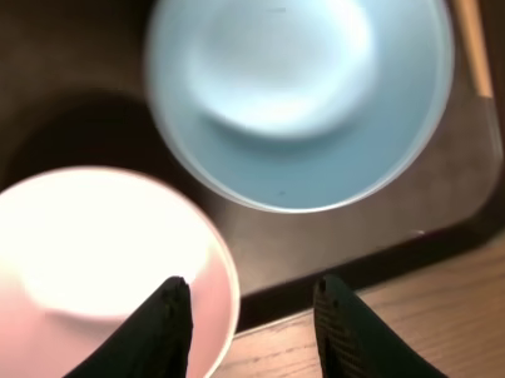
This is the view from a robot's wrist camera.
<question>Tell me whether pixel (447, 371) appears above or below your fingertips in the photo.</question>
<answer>below</answer>
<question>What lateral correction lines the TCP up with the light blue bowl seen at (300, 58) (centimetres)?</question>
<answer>2.6 centimeters to the right</answer>
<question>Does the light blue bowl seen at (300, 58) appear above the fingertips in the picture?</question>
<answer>yes</answer>
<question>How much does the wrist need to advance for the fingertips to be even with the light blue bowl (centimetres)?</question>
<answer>13.4 centimeters</answer>
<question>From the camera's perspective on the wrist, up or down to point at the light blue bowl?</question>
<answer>up</answer>
